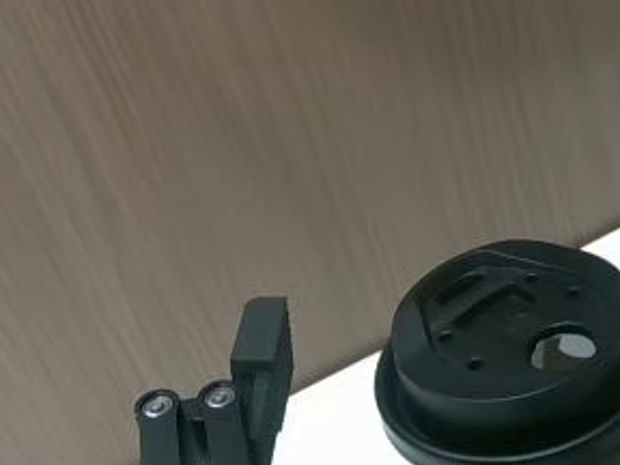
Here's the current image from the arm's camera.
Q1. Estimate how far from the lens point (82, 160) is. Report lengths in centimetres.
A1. Approximately 36.3 centimetres.

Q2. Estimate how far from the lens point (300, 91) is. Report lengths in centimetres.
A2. Approximately 37.7 centimetres.

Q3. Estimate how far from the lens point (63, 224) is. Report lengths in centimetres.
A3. Approximately 37.1 centimetres.

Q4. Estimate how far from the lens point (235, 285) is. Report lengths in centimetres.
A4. Approximately 40.4 centimetres.

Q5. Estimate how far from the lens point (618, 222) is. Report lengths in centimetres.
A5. Approximately 45.7 centimetres.

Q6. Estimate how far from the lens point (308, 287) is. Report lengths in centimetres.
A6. Approximately 41.6 centimetres.

